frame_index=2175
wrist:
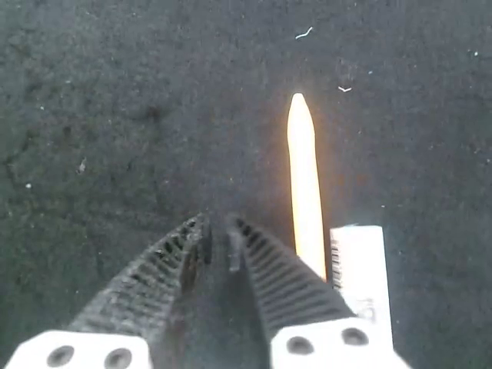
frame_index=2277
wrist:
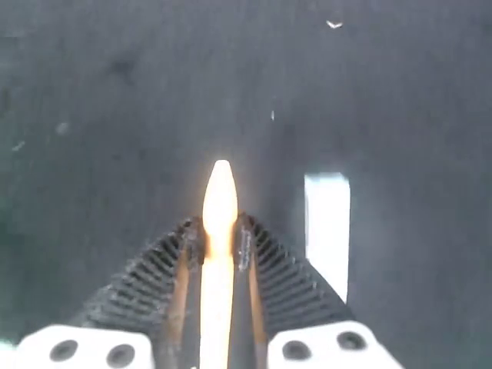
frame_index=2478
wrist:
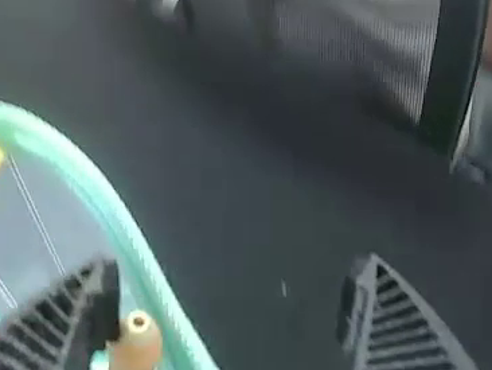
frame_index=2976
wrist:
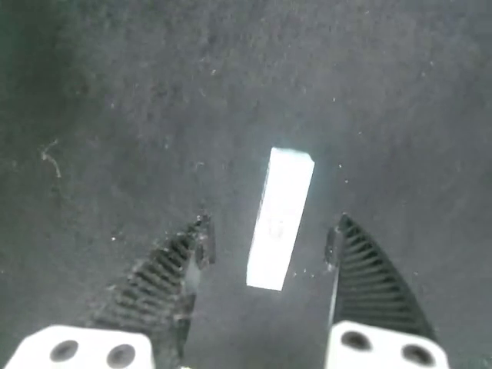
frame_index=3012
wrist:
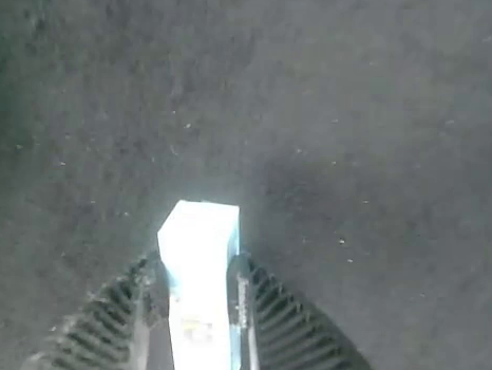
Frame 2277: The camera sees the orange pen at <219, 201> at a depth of five inches.
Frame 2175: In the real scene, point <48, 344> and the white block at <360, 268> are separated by four inches, point to point.
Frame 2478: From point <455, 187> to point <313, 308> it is six inches.
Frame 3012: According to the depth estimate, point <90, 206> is six inches from the camera.
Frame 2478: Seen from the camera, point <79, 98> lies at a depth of twenty inches.
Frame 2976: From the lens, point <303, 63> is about five inches away.
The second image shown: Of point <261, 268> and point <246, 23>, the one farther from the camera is point <246, 23>.
